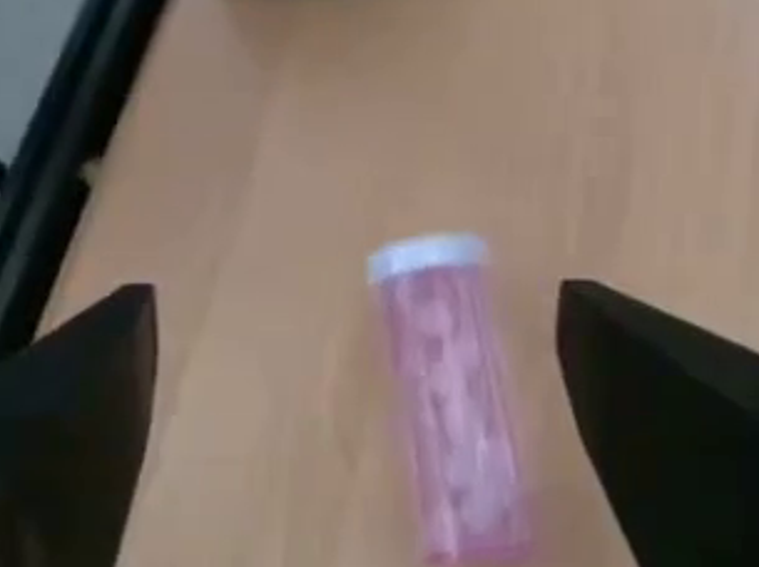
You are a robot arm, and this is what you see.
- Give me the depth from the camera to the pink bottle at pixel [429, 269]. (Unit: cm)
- 18.2 centimeters
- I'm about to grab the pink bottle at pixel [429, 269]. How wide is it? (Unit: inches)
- 0.9 inches
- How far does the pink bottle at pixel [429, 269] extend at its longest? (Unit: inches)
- 2.7 inches
